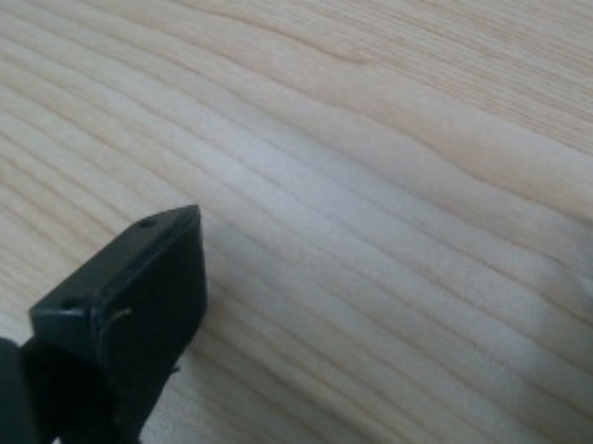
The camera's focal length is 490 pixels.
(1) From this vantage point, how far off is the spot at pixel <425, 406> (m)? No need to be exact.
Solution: 0.09 m
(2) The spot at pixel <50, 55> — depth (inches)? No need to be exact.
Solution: 6 in
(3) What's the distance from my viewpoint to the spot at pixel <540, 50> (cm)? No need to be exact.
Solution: 13 cm
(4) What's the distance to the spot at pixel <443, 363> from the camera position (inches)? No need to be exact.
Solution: 4 in
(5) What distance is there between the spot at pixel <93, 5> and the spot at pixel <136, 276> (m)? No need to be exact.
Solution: 0.11 m
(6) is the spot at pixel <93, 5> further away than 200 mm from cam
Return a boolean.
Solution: False
